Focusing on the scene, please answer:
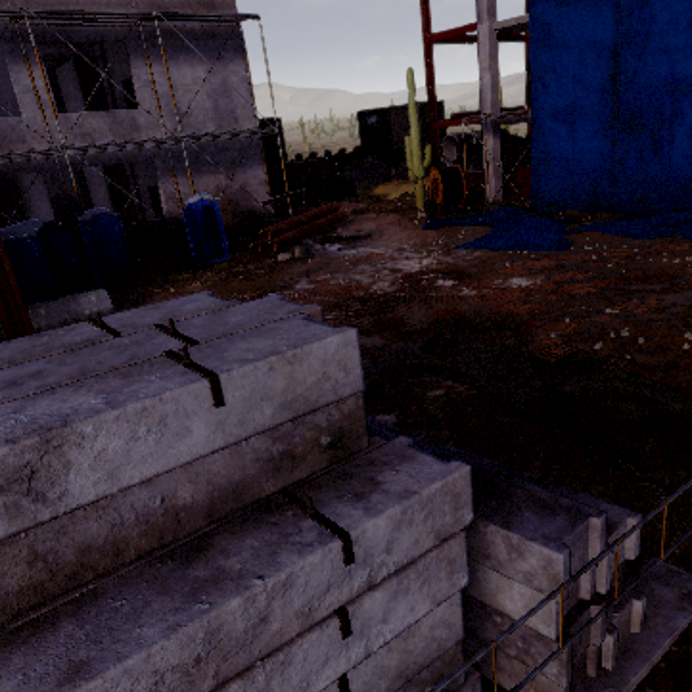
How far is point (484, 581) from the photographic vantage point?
14.0 ft

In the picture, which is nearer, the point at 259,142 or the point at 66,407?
the point at 66,407

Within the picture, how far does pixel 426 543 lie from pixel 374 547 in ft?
1.23

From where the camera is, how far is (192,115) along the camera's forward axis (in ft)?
83.3

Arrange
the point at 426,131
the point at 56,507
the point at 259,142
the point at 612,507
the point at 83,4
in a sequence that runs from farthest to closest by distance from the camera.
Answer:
the point at 426,131
the point at 259,142
the point at 83,4
the point at 612,507
the point at 56,507

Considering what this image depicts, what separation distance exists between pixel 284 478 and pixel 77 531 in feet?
3.41

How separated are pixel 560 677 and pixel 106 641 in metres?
3.04

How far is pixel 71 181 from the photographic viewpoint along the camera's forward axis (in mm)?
23375

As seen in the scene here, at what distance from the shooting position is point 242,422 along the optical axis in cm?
314

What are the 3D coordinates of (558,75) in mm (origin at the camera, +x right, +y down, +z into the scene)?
(8353, -10387, 23884)

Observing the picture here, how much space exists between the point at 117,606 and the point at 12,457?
769 millimetres

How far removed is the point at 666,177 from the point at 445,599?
22.4m

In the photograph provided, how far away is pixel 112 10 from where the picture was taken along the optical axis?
2317cm

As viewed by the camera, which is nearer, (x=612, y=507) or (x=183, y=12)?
(x=612, y=507)

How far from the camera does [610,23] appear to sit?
21.7m

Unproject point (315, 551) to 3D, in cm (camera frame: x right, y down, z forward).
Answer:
(-13, 97, 282)

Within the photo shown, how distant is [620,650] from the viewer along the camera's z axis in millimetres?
4544

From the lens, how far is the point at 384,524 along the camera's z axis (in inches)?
119

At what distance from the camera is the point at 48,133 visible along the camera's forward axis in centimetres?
2249

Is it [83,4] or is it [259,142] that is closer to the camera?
[83,4]

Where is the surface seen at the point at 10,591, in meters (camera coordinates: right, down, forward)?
(-1.40, 1.05, 2.66)

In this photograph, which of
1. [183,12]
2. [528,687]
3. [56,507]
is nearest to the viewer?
[56,507]

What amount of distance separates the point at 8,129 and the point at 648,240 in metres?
21.2
